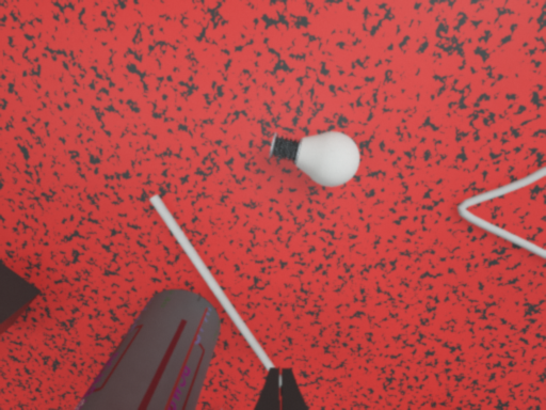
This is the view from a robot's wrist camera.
Looking through the camera, the bulb near x=320, y=156 is about 0.144 metres away.
The Euclidean distance from the bulb near x=320, y=156 to point x=445, y=12 measures 0.085 metres.
In the real scene, point x=412, y=193 and point x=539, y=257 are separated by 0.086 metres, point to point.
